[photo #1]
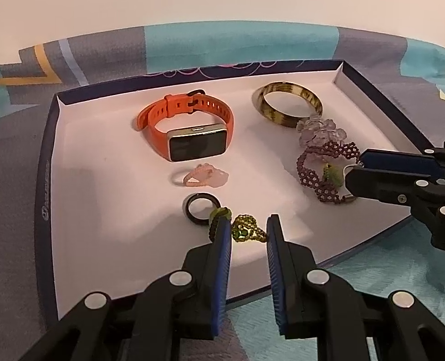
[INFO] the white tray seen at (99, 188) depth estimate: 178 millimeters
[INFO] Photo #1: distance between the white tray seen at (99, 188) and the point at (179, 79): 115 millimeters
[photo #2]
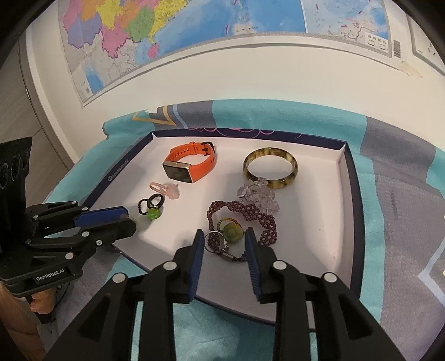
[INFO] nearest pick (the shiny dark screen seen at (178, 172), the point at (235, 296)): the point at (235, 296)
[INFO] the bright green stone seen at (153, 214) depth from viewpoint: 167 millimeters
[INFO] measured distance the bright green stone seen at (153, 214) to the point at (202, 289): 93 millimeters
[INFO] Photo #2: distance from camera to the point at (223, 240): 135 millimeters
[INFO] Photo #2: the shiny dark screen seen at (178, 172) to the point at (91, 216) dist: 109 millimeters
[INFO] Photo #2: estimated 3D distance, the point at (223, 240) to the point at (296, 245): 60 millimeters
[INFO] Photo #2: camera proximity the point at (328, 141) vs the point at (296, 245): the point at (296, 245)
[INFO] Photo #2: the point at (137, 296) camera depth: 63 millimeters
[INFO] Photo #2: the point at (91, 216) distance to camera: 128 millimeters
